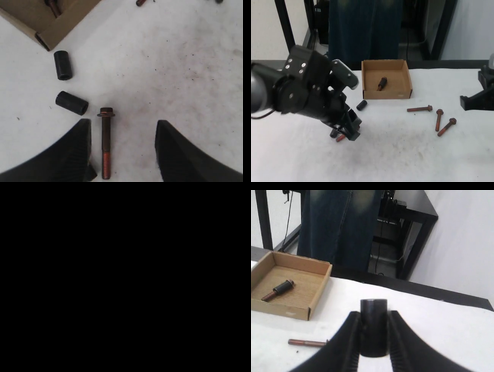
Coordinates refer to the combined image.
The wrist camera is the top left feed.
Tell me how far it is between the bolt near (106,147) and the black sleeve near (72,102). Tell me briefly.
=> Around 6 cm, point to point.
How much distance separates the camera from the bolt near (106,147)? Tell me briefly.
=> The bolt near (106,147) sits about 20 cm away.
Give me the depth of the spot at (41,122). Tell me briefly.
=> 22 cm or so.
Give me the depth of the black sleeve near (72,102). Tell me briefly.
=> The camera is 21 cm from the black sleeve near (72,102).
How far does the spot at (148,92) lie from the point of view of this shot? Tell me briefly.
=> Depth: 23 cm.
